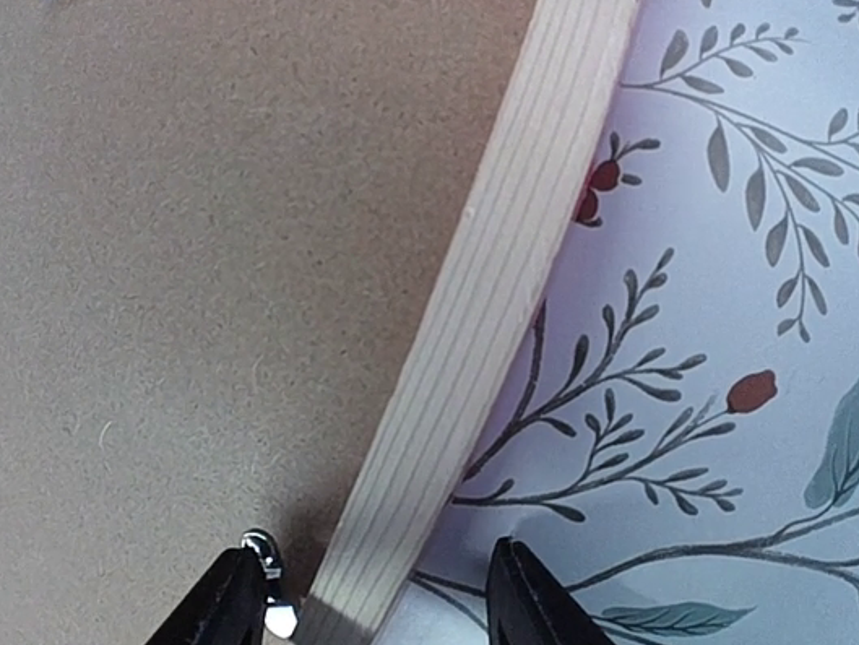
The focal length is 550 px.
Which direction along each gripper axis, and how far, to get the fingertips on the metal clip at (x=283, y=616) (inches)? 0.8 inches left; 0.9 inches down; 0.1 inches forward
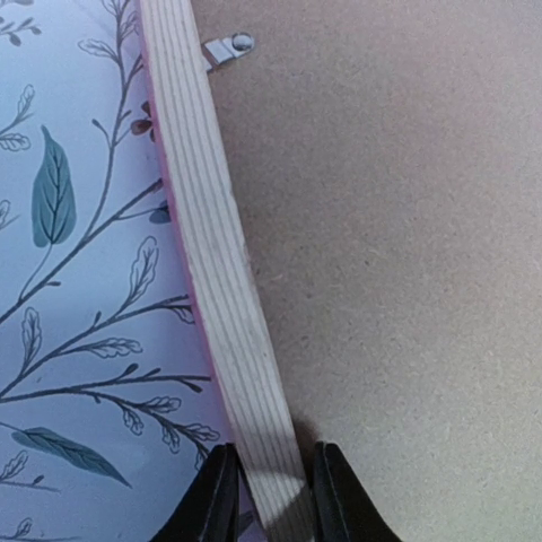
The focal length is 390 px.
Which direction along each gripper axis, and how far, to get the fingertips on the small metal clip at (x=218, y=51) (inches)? 0.7 inches left; 4.0 inches up; 2.4 inches forward
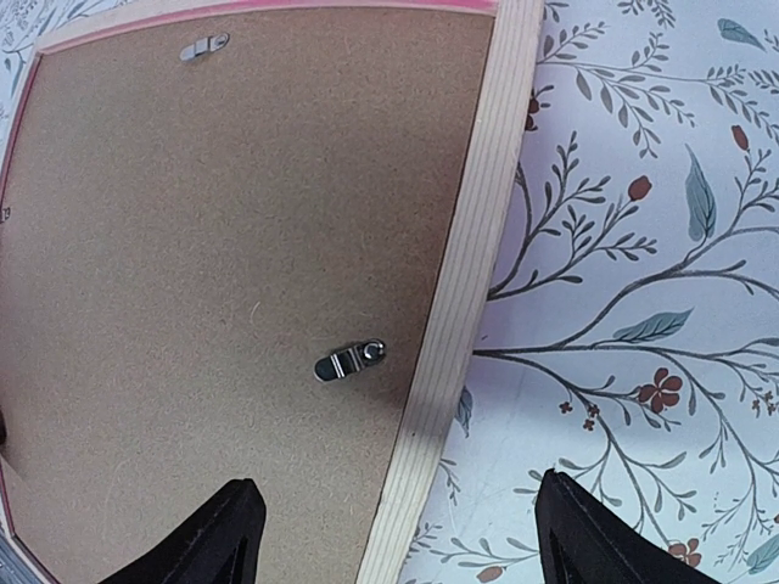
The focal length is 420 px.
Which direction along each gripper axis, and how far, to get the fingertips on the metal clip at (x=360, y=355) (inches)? 0.4 inches left; 0.5 inches up; 1.9 inches forward
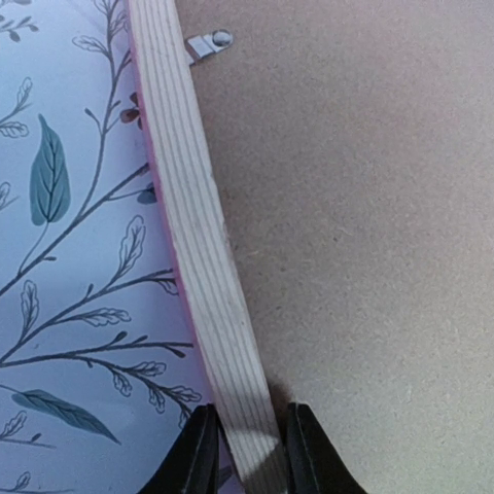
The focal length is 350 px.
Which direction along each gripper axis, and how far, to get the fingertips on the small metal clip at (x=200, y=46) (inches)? 0.7 inches left; 4.0 inches up; 2.4 inches forward
